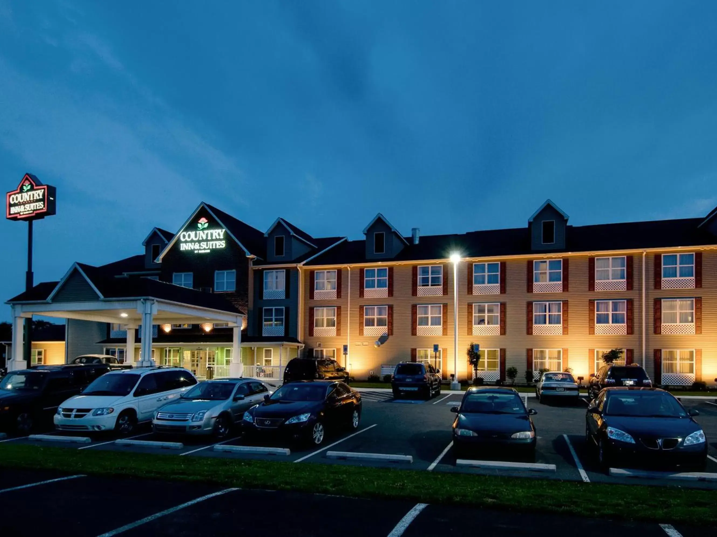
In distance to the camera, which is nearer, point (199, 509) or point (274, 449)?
point (199, 509)

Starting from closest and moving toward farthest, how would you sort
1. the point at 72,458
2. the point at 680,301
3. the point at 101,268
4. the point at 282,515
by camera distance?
the point at 282,515 < the point at 72,458 < the point at 680,301 < the point at 101,268

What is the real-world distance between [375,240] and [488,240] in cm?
802

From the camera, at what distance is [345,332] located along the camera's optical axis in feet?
138

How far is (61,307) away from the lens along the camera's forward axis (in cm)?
3059

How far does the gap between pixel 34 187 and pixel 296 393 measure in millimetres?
29506

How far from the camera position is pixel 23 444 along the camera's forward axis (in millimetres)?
15043

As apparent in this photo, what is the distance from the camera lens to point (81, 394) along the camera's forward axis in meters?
17.2

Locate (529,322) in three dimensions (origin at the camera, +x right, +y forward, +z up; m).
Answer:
(11.01, 38.01, -3.47)

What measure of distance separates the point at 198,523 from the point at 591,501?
566cm

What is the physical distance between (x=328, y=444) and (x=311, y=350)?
28083 millimetres

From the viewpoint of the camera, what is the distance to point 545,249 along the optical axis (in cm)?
3814

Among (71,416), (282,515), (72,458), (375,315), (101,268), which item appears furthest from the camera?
(101,268)

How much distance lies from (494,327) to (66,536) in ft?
111

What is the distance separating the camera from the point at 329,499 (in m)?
9.05

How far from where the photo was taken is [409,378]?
88.6 feet

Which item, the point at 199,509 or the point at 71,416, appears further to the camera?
the point at 71,416

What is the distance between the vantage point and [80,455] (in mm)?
12807

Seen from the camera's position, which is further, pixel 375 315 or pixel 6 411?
pixel 375 315

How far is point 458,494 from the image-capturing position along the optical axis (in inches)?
359

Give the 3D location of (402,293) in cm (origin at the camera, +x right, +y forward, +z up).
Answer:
(308, 4104, -171)

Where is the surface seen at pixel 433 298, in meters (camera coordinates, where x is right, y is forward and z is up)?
(5.08, 40.25, -2.01)

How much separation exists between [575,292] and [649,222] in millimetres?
10090
